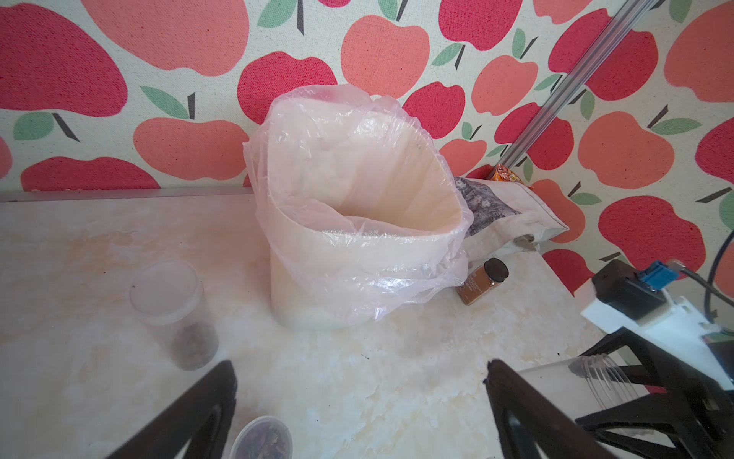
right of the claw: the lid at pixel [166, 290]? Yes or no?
no
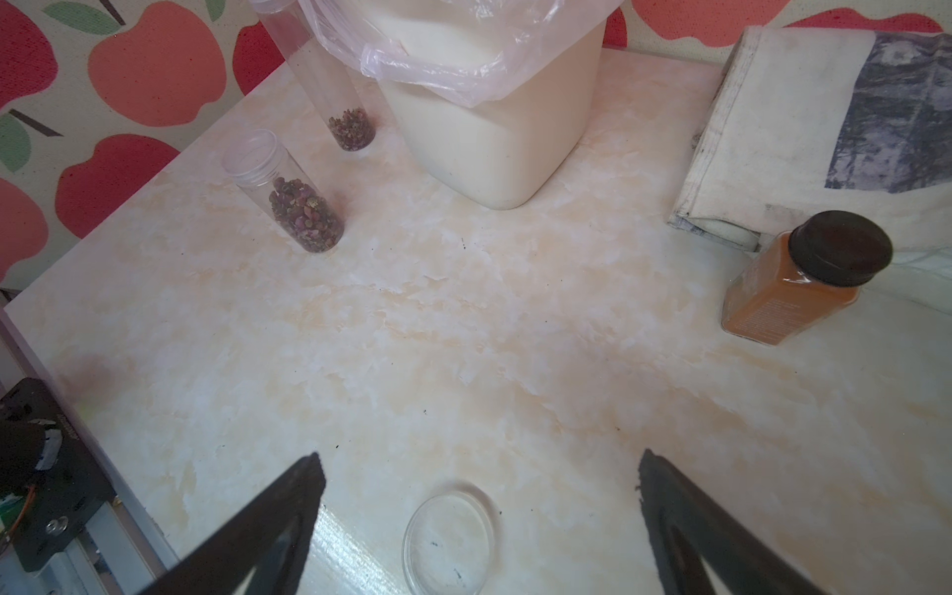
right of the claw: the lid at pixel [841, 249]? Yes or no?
yes
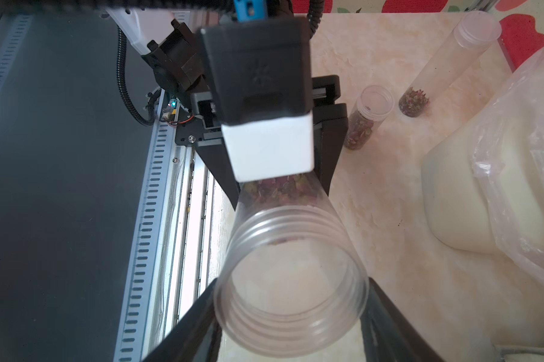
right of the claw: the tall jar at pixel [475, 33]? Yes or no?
yes
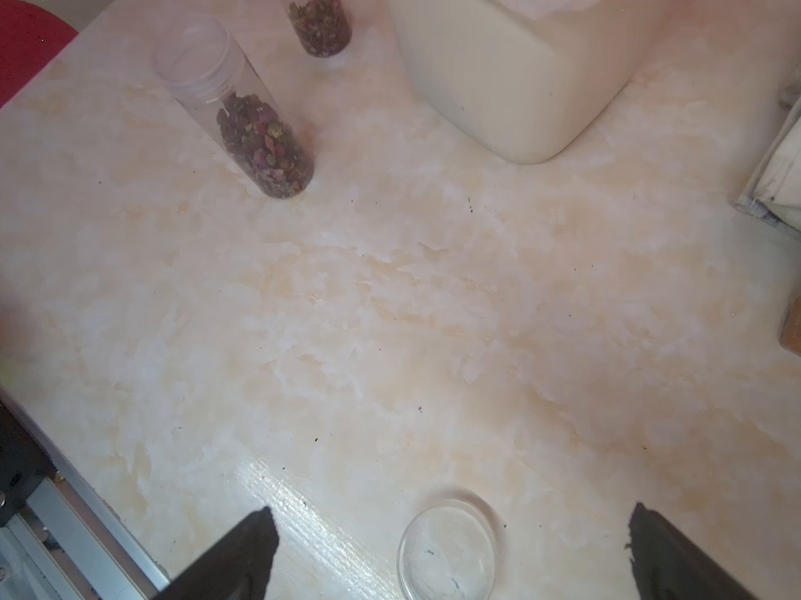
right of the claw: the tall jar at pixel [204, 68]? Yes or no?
no
